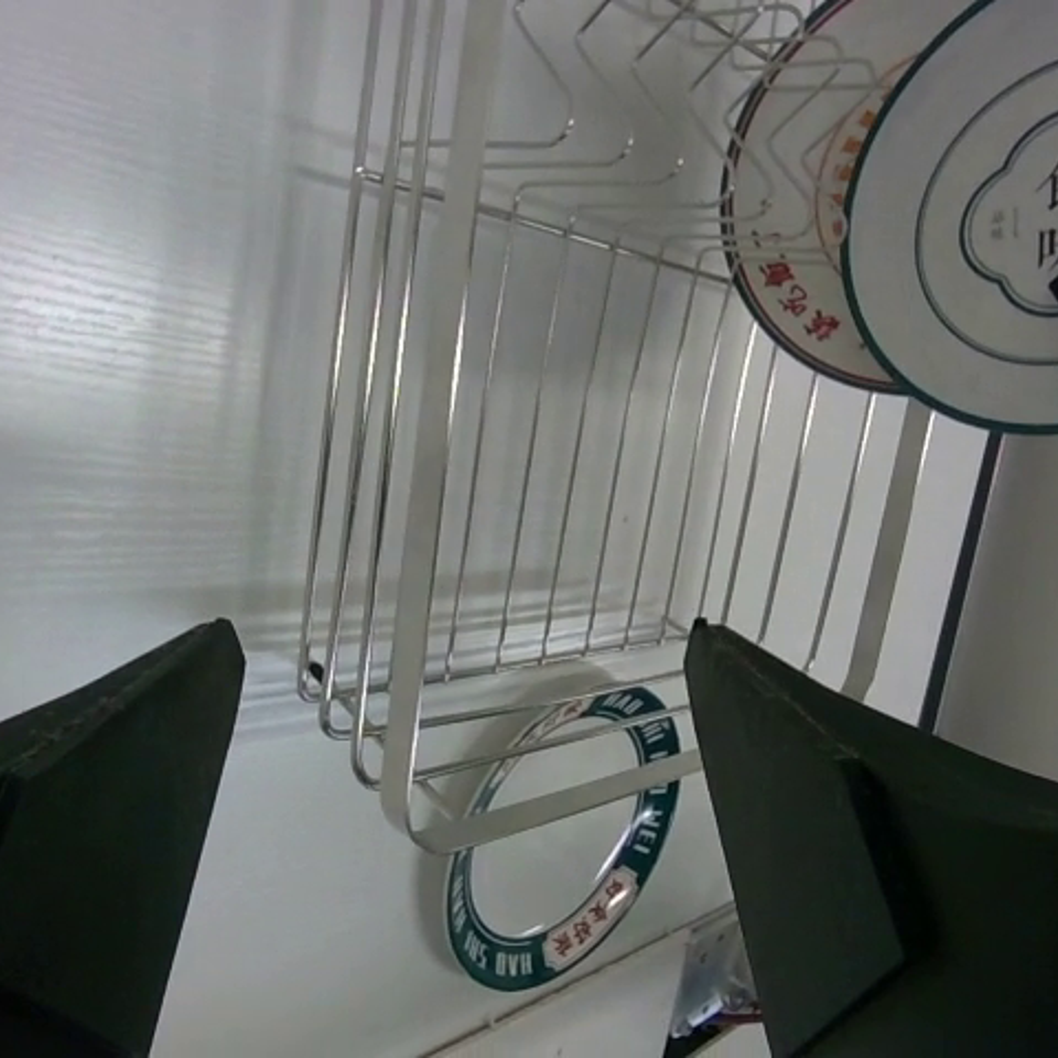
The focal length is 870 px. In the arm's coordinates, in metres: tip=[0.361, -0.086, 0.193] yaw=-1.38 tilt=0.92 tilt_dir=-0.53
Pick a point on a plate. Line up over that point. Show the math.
Plate: at (1034, 166)
Going straight down, the gripper lands at: (113, 493)
Offset right in the picture ≈ 0.309 m
Offset up in the picture ≈ 0.112 m
Picture right, in the arm's axes = (cos(yaw), sin(yaw)) = (cos(-1.38), sin(-1.38)) = (0.190, -0.982)
Picture up, in the arm's axes = (-sin(yaw), cos(yaw)) = (0.982, 0.190)
Move = offset right × picture right + offset up × picture up = 0.309 × (0.190, -0.982) + 0.112 × (0.982, 0.190) = (0.169, -0.282) m
Goal = tip + move = (0.361, -0.086) + (0.169, -0.282) = (0.530, -0.368) m
Length of the move = √(0.169² + (-0.282)²) = 0.329 m
Lined up already (within 0.02 m)? 0.329 ≥ 0.02, so no
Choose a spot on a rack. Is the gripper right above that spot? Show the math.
Rack: at (574, 461)
Going straight down, the gripper lands at: (113, 493)
Offset right in the picture ≈ 0.216 m
Offset up in the picture ≈ -0.012 m (as if seen from straight overhead; perspective puts the point's pixel above the landing spot)
Picture right, in the arm's axes = (cos(yaw), sin(yaw)) = (cos(-1.38), sin(-1.38)) = (0.190, -0.982)
Picture up, in the arm's axes = (-sin(yaw), cos(yaw)) = (0.982, 0.190)
Move = offset right × picture right + offset up × picture up = 0.216 × (0.190, -0.982) + (-0.012) × (0.982, 0.190) = (0.029, -0.214) m
Goal = tip + move = (0.361, -0.086) + (0.029, -0.214) = (0.390, -0.300) m
Length of the move = √(0.029² + (-0.214)²) = 0.216 m
Lined up (within 0.02 m)? 0.216 ≥ 0.02, so no
